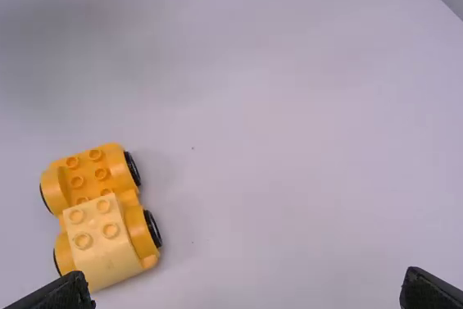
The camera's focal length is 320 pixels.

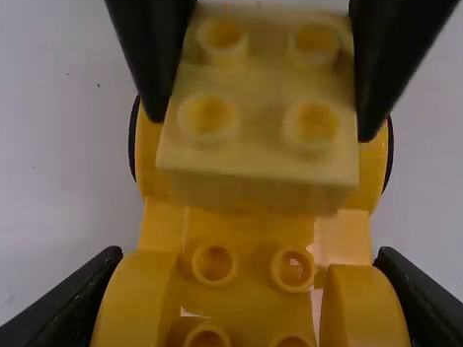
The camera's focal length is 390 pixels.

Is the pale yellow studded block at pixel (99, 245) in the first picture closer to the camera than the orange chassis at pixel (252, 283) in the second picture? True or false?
False
